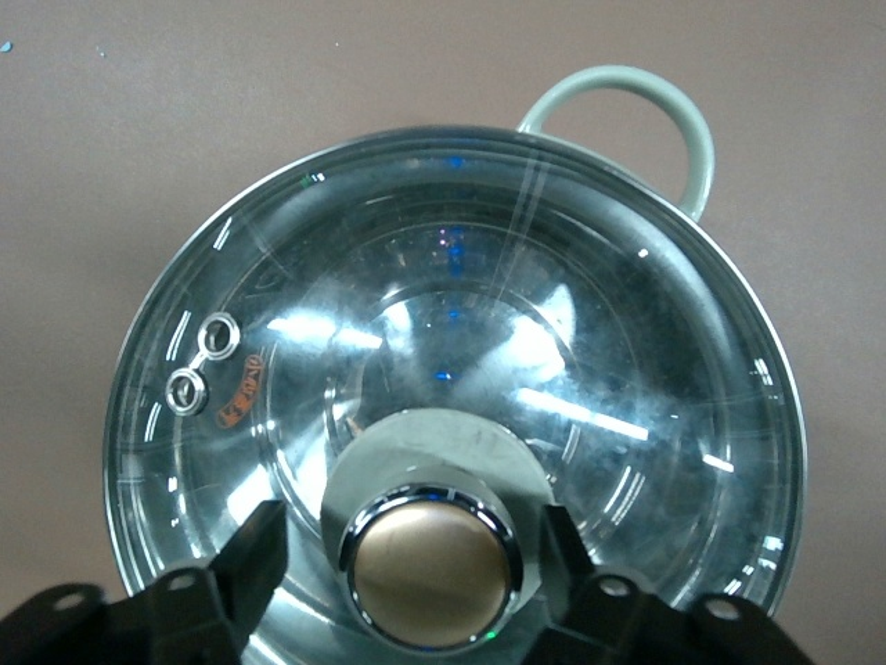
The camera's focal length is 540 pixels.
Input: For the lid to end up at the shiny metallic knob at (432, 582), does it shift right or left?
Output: Left.
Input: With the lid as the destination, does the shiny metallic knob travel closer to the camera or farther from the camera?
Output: Farther.
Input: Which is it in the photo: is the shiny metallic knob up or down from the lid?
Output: Down.
